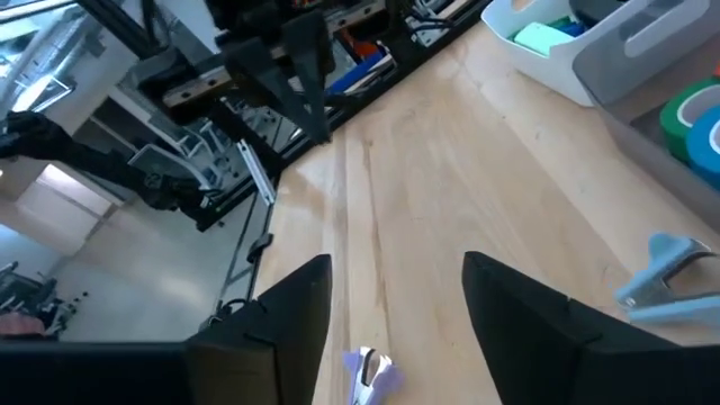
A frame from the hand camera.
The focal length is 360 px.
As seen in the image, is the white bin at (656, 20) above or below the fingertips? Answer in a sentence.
The white bin at (656, 20) appears above the fingertips in the image.
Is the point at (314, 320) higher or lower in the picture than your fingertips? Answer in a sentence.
In the picture, the point at (314, 320) appears lower than the fingertips.
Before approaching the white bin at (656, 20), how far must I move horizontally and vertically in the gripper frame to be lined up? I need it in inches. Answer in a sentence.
The sideways and vertical offset from the gripper's axis to the white bin at (656, 20) is 8.3 inches to the right and 3.5 inches up.
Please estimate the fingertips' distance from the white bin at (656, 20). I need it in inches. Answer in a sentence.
The distance from the fingertips to the white bin is 12.1 inches.
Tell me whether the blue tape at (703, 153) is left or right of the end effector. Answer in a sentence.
Relative to my fingers, the blue tape at (703, 153) is on my right.
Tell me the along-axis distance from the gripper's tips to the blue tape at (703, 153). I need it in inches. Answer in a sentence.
The blue tape at (703, 153) lies ahead of the gripper tips, along the gripper axis, by 4.0 inches.
